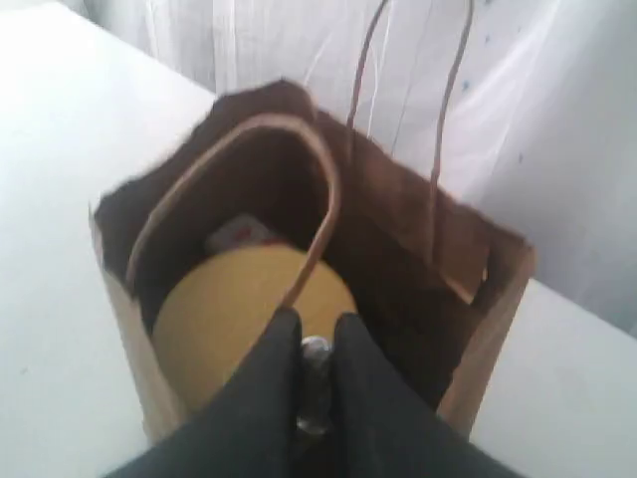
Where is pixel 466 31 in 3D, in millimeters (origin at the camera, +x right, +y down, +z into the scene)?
(189, -237, 630)

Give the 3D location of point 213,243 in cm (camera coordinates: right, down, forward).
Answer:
(-7.7, 1.9, 36.4)

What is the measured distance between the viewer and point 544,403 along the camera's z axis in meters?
0.484

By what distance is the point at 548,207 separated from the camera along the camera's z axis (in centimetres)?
66.5

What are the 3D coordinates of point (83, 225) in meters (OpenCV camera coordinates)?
(-0.296, 0.010, 0.623)

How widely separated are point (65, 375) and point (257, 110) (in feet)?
1.075

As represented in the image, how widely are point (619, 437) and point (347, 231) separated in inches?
13.38

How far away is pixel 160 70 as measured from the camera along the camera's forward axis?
3.225 feet

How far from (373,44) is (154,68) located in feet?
1.540

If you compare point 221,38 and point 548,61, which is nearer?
point 548,61

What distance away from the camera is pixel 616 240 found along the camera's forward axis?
625 millimetres

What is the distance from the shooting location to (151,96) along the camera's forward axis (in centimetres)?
89.5

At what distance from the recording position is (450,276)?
286 millimetres

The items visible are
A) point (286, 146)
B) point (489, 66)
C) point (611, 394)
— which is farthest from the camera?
point (489, 66)

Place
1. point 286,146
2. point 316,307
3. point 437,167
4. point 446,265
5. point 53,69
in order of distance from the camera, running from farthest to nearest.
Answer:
point 53,69 > point 437,167 > point 286,146 > point 446,265 > point 316,307

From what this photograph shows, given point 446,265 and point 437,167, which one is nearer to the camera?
point 446,265

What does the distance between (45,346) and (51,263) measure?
0.381 feet

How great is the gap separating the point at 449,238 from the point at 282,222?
0.554 ft

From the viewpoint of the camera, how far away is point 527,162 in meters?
0.656

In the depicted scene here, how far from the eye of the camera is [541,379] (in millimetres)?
504

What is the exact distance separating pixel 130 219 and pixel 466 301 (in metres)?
0.193

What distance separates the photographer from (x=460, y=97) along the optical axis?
696 millimetres

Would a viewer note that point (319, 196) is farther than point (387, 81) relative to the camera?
No
